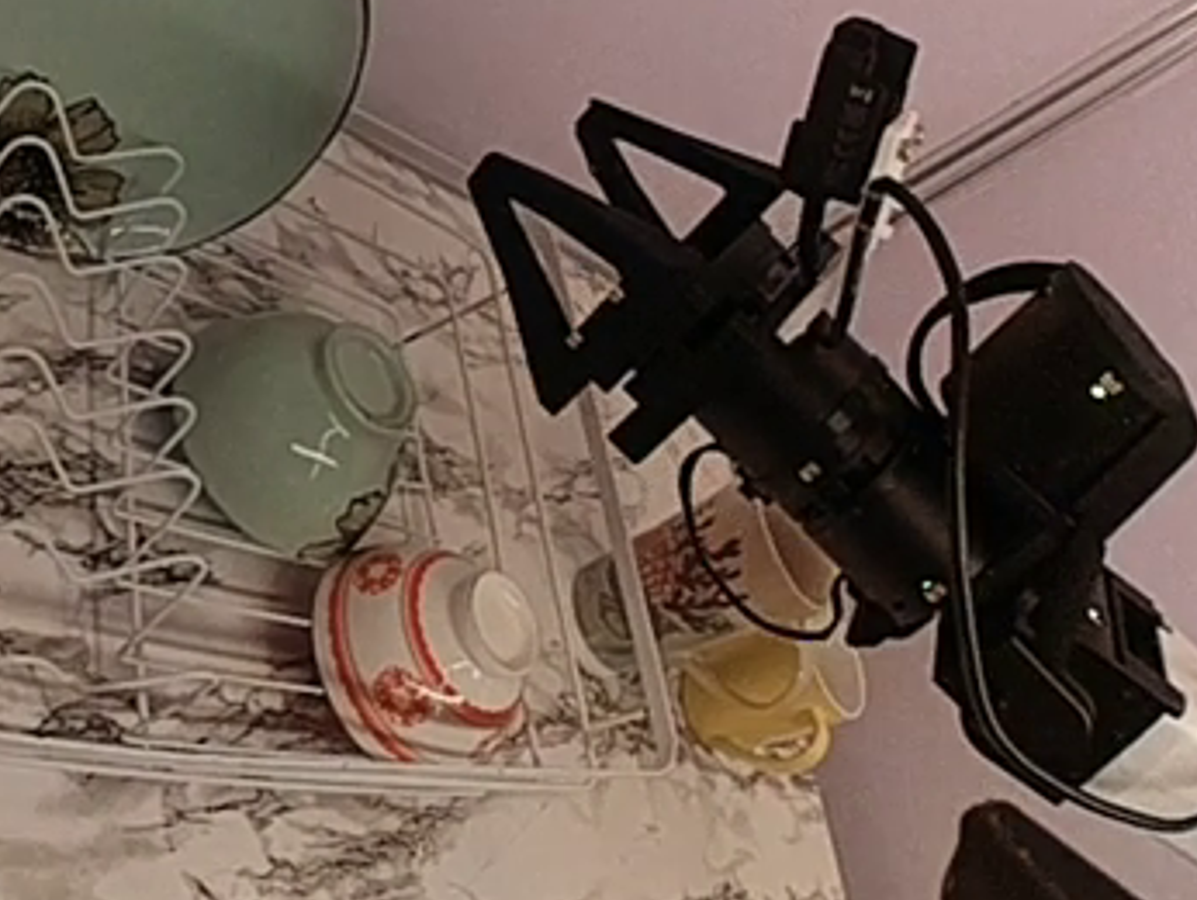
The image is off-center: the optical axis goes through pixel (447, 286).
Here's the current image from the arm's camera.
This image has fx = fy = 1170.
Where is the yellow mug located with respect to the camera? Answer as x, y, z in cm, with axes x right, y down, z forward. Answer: 18.0, 23.2, 61.6
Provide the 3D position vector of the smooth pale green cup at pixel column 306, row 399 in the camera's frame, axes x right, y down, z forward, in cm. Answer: -5.8, 4.6, 47.2
